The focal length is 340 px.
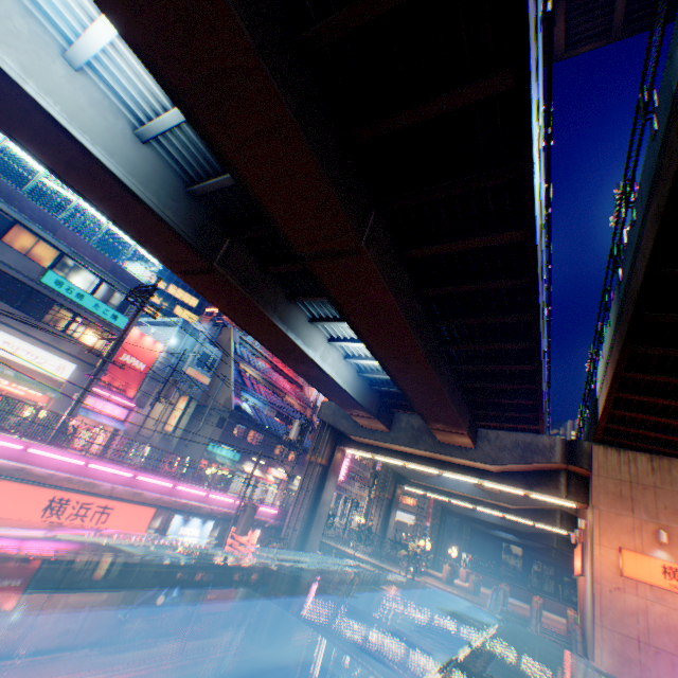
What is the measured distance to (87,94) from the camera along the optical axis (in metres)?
7.90

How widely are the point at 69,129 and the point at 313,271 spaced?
249 inches

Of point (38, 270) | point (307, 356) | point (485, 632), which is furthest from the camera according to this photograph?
point (38, 270)

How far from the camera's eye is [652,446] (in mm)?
15727

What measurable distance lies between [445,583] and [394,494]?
12893 mm

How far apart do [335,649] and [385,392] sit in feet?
40.2

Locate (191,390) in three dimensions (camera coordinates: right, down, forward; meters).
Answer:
(-14.09, 4.90, 32.31)

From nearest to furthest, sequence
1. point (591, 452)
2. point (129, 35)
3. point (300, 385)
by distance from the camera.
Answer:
point (129, 35)
point (591, 452)
point (300, 385)

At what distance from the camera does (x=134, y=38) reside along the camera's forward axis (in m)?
5.41

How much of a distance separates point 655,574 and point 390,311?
52.4 ft

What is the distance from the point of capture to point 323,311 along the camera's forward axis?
48.3 feet

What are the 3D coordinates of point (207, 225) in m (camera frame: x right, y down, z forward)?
(-4.15, -3.58, 10.66)

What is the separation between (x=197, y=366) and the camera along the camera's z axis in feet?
108

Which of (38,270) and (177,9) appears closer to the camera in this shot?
(177,9)

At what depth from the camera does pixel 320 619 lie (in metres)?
5.64

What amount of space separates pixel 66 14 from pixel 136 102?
1.74 metres

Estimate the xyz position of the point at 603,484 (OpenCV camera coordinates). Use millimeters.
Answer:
(12621, 6956, 16188)

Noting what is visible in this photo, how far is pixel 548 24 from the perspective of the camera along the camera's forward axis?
6793 millimetres

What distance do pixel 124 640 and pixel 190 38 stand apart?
894 inches

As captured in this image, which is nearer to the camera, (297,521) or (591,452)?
(591,452)

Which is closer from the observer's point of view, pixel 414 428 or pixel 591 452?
pixel 591 452

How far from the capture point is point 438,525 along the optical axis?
167 feet

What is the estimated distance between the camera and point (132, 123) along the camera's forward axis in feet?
28.7
